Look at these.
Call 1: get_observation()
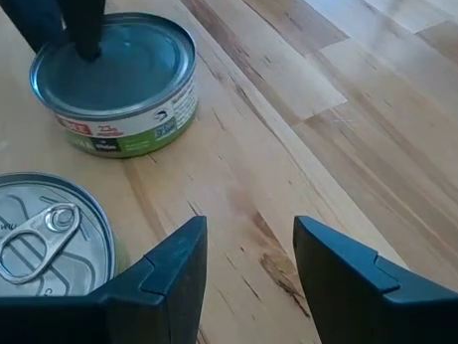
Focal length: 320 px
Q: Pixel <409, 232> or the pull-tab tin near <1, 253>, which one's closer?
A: the pull-tab tin near <1, 253>
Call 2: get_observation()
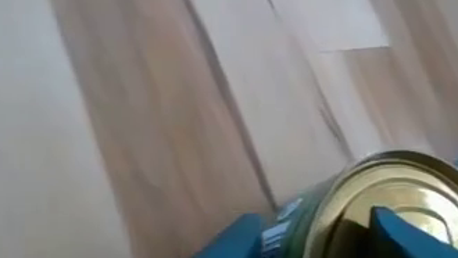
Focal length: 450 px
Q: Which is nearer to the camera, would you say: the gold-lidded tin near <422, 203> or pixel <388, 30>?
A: the gold-lidded tin near <422, 203>
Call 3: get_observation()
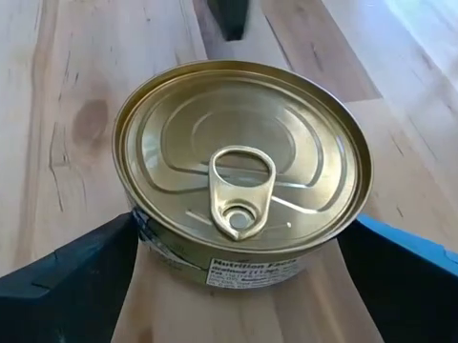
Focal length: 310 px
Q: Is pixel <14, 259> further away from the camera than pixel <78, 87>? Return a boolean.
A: false
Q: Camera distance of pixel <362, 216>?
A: 10.3cm
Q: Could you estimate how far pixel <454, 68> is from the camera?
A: 18.7cm
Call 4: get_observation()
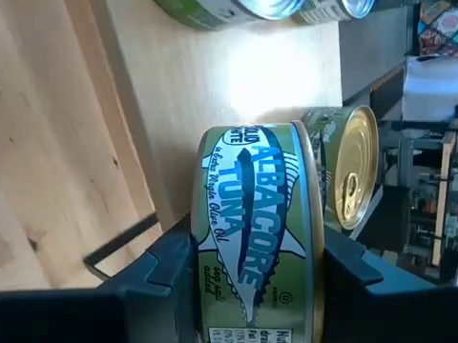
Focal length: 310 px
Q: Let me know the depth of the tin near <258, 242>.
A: 7.5cm
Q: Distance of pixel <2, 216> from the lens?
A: 21.0cm
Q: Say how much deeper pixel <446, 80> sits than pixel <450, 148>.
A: 153.1cm
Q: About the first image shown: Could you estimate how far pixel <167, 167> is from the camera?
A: 17.1cm
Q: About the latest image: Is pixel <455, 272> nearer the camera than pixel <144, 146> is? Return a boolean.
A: false
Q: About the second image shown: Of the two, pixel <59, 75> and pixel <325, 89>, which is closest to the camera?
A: pixel <59, 75>
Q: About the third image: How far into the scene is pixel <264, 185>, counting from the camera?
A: 9.5cm
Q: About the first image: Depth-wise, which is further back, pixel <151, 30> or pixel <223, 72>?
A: pixel <223, 72>
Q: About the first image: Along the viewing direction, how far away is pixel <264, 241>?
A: 14.9cm
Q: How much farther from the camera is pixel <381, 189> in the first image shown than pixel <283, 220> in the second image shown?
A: 6.1cm
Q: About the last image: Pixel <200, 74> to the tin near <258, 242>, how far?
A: 9.4cm
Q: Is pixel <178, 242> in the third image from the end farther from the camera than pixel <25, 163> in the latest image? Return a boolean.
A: false
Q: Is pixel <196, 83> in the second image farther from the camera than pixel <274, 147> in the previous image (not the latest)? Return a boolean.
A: true
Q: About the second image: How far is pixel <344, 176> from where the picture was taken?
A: 9.8cm
